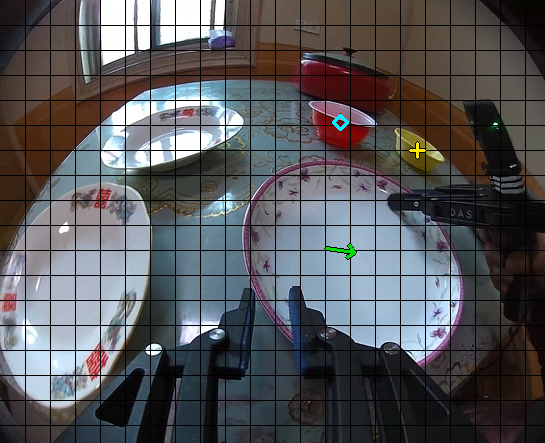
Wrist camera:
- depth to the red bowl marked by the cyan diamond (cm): 26.0
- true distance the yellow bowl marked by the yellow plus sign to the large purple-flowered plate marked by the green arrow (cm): 28.2
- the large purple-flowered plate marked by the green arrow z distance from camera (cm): 16.8
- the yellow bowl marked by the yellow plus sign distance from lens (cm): 28.5
